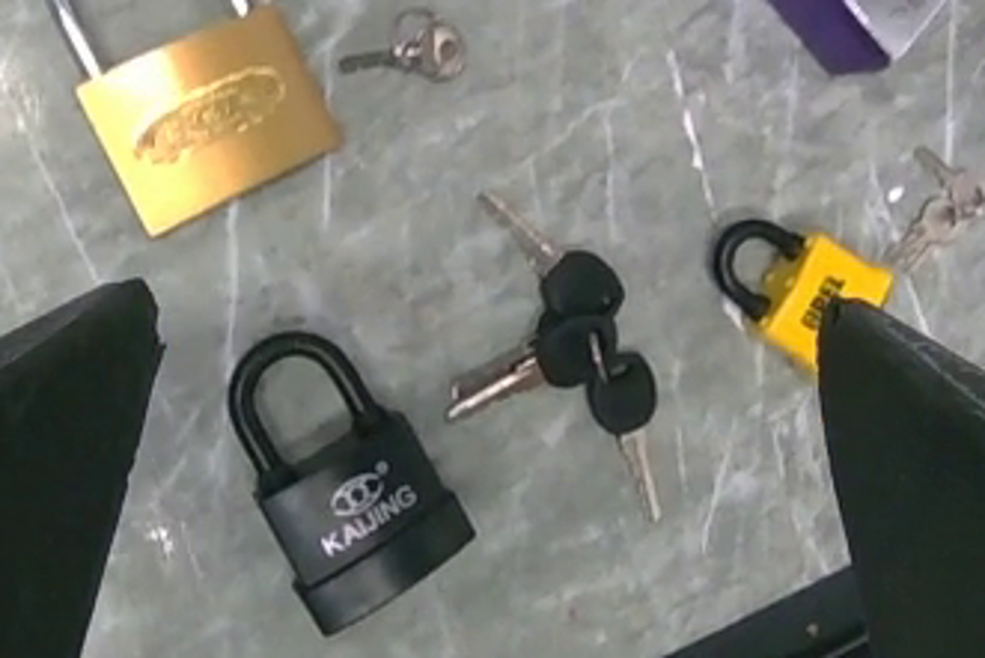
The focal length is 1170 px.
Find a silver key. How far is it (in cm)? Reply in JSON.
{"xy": [427, 46], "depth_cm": 39.6}
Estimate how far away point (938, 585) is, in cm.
10.5
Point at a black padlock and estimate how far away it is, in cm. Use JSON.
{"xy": [367, 516], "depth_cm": 35.8}
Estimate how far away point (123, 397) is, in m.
0.139
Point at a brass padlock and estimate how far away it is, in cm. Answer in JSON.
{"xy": [221, 111], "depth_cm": 35.5}
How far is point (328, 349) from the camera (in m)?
0.370
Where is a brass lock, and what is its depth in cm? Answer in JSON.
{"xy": [816, 275], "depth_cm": 42.4}
